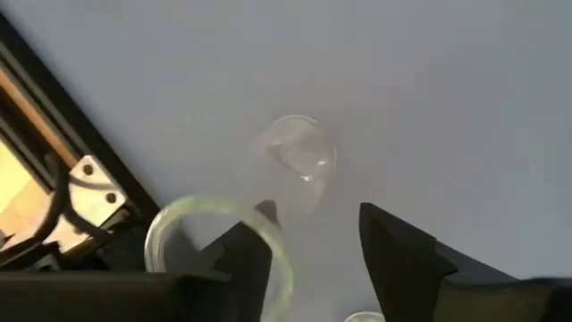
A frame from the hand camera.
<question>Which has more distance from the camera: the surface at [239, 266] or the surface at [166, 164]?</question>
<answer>The surface at [166, 164]</answer>
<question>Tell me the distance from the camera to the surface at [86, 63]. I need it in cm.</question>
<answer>About 23.7 cm</answer>
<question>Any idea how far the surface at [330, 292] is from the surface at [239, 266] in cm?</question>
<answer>About 20.7 cm</answer>
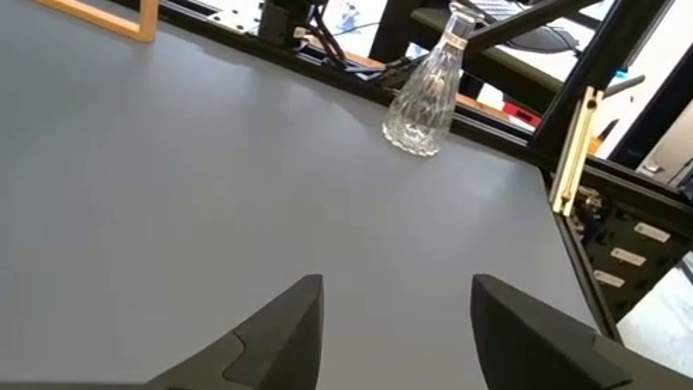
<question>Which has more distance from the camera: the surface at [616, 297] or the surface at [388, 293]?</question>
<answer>The surface at [616, 297]</answer>
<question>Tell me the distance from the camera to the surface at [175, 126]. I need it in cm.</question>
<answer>About 37.6 cm</answer>
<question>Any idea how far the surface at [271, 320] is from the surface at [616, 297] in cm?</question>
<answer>About 69.0 cm</answer>
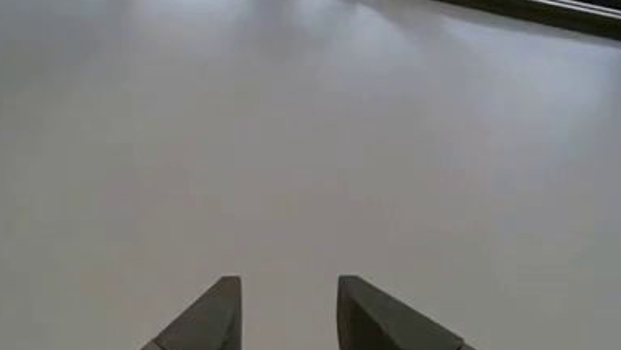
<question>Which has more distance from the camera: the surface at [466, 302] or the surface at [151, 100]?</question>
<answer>The surface at [151, 100]</answer>
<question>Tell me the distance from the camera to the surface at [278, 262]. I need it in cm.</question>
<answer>About 23.9 cm</answer>
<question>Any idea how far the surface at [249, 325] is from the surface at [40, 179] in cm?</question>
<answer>About 13.2 cm</answer>
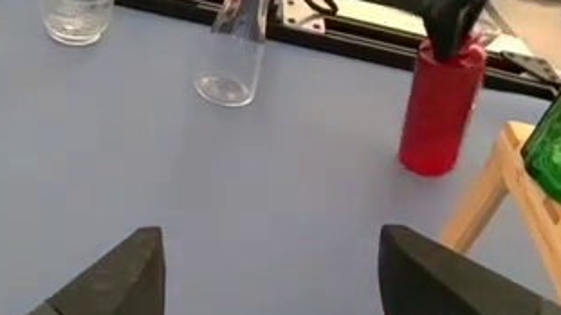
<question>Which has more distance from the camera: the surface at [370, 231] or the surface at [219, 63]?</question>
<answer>The surface at [219, 63]</answer>
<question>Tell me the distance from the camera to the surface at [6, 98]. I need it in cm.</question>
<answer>About 47.3 cm</answer>
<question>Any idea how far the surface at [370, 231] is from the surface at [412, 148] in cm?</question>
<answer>About 11.3 cm</answer>
